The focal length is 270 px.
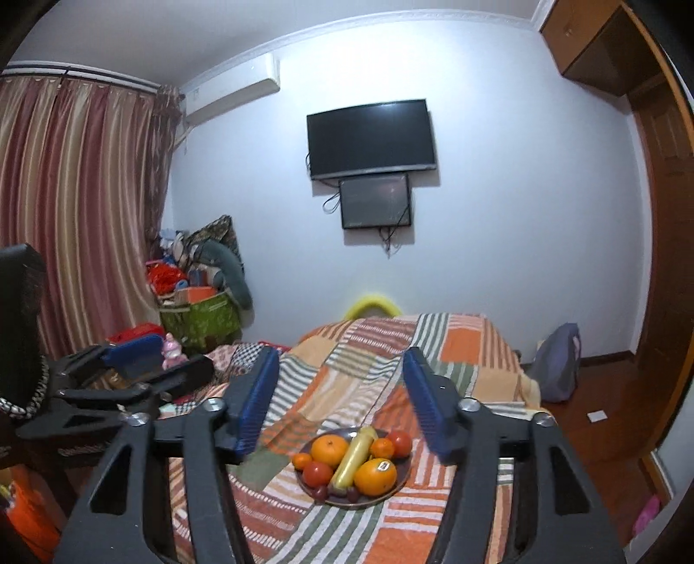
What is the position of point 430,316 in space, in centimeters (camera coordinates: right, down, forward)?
(31.4, 9.8, 88.3)

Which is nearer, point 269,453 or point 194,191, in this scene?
point 269,453

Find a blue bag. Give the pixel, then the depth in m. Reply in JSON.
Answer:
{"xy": [560, 365], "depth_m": 1.063}

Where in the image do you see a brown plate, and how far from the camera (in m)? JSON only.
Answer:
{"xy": [404, 480], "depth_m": 0.320}

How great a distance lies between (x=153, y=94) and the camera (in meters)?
1.39

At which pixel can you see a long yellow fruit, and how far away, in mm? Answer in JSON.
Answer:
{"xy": [354, 460], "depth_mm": 341}

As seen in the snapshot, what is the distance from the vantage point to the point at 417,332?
811 millimetres

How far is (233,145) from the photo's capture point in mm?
1635

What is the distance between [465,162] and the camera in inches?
49.76

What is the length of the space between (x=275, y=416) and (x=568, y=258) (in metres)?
1.72

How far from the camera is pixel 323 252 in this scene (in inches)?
64.02

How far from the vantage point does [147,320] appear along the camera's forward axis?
4.933ft

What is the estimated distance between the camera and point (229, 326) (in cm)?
172.8

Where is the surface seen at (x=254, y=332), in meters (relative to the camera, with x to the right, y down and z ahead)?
(-0.631, 0.337, 1.907)

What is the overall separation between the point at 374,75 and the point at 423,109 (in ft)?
1.36

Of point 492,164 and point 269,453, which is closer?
point 269,453

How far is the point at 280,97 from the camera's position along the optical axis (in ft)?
4.80

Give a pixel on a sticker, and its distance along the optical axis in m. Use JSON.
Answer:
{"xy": [384, 467], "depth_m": 0.304}

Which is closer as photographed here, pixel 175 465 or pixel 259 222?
pixel 175 465

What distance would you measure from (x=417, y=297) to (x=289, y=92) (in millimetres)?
1586

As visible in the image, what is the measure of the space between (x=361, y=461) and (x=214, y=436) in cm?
36.0
